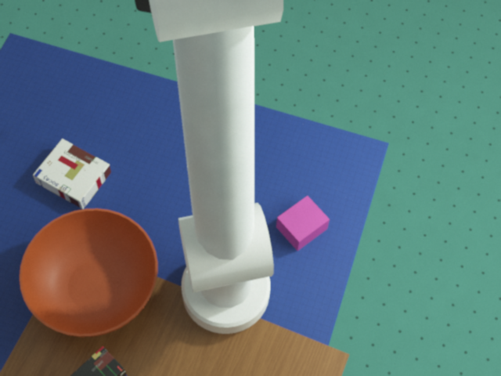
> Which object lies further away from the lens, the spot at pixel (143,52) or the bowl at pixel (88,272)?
the spot at pixel (143,52)
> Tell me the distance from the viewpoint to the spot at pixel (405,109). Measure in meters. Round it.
2.41 m
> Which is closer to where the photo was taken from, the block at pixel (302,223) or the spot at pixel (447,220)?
the block at pixel (302,223)
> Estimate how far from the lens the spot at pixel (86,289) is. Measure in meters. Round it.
1.18 m
